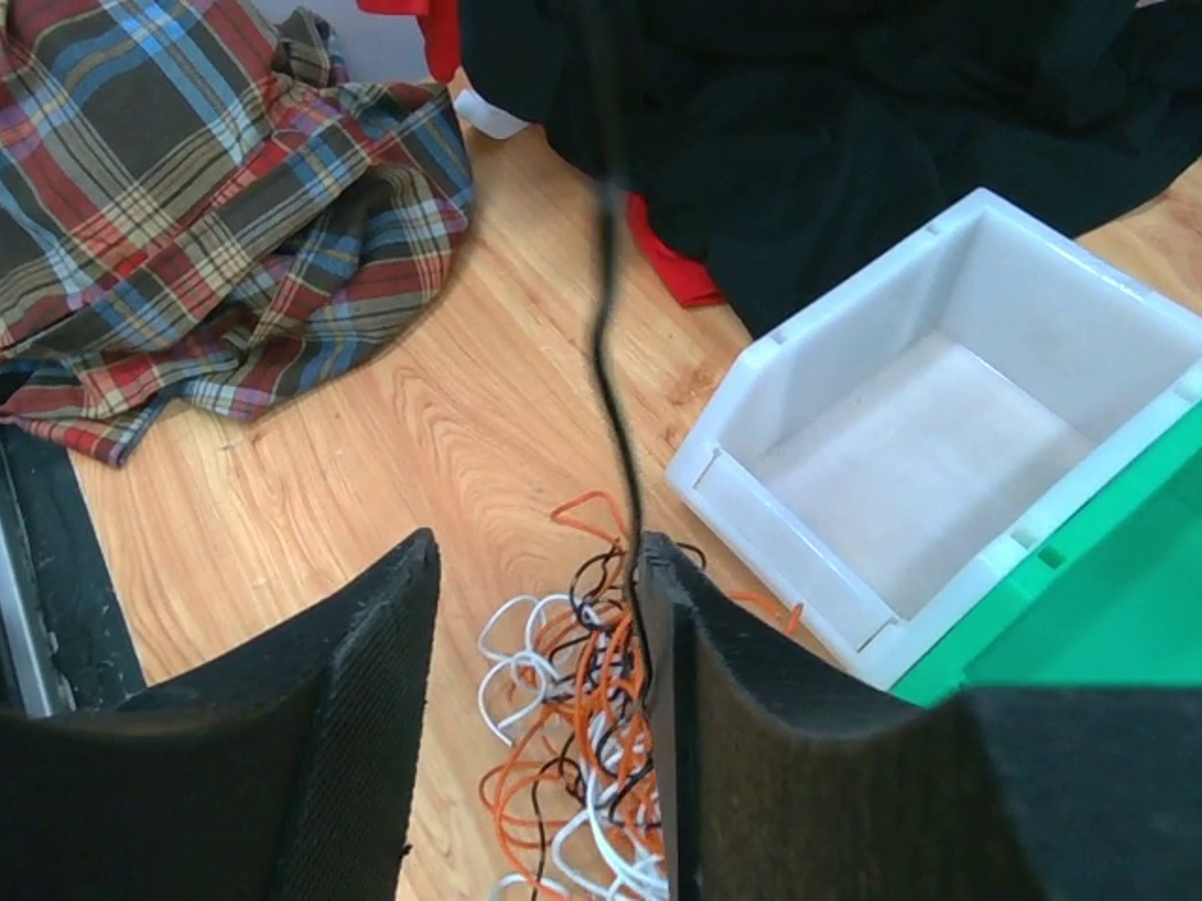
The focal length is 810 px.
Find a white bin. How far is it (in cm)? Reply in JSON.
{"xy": [941, 404], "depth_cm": 38.0}
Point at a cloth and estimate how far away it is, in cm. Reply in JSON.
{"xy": [190, 205], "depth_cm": 38.3}
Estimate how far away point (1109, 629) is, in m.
0.317
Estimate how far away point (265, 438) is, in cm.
41.0
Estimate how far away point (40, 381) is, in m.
0.423
